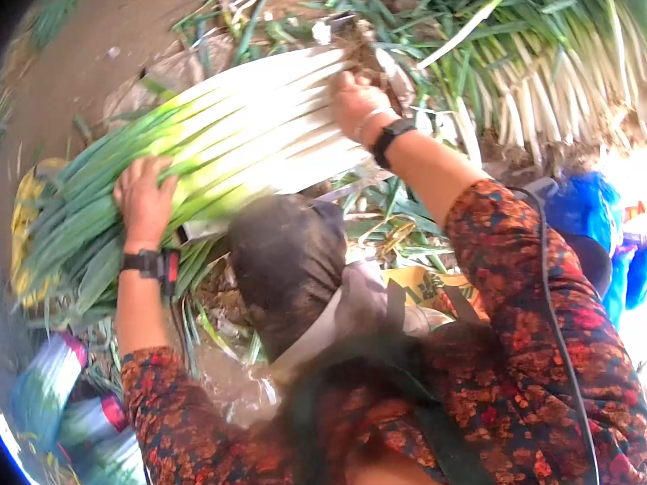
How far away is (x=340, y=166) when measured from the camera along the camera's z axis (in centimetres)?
45.7

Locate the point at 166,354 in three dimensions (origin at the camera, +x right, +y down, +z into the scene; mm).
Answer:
(-199, 132, 277)

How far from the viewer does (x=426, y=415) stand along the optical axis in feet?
0.595

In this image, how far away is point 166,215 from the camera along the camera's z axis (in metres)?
0.344

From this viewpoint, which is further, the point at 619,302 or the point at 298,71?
the point at 619,302

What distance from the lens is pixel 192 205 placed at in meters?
0.399

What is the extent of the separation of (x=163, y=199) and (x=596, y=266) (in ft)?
2.196

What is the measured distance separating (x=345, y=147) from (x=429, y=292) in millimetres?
315

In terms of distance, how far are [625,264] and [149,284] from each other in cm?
111.3

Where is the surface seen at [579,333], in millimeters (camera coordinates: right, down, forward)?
(166, 63, 114)

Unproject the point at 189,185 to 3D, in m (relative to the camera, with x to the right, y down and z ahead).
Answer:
(-0.211, -0.086, 0.385)

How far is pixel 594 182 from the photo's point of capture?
47.4cm

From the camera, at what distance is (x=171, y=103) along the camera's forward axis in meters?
0.382

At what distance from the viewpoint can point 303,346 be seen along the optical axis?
314 mm

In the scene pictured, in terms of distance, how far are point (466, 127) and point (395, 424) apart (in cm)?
75.3

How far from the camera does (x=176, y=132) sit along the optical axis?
370 mm

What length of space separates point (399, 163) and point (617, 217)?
80.8 centimetres

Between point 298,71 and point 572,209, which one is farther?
point 572,209

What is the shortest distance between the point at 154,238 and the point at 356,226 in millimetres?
504

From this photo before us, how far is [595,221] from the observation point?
0.443 m
